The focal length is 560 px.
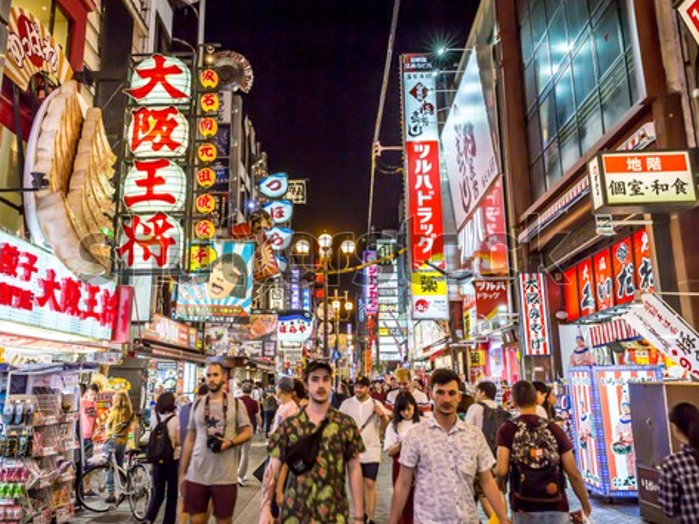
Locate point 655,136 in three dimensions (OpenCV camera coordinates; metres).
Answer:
(6.09, -2.51, 11.47)

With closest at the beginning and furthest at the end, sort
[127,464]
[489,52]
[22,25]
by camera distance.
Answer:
[127,464]
[22,25]
[489,52]

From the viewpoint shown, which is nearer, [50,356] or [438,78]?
[50,356]

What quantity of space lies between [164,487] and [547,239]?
45.8 ft

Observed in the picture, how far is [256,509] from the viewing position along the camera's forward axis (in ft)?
32.0

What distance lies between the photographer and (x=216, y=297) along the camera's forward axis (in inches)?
804

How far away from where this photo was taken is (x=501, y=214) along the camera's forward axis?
20.1 m

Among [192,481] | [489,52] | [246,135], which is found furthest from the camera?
[246,135]

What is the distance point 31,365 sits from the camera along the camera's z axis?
29.4ft

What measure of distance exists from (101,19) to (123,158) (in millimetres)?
7058

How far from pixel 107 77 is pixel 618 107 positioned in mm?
13401

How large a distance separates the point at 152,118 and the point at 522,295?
11830 mm

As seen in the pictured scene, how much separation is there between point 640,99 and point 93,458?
13325 mm

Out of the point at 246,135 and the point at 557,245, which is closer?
the point at 557,245

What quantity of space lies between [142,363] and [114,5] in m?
12.5

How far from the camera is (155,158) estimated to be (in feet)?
44.4

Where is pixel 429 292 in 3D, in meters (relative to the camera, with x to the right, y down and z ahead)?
(3.68, 1.44, 26.08)

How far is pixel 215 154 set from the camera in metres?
15.9

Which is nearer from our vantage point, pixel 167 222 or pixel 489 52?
pixel 167 222

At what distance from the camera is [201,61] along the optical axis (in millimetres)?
22626

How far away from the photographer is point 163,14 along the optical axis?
2529cm

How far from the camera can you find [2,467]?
8.20 metres

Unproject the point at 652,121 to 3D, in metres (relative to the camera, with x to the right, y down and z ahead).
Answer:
(6.15, -2.86, 11.69)
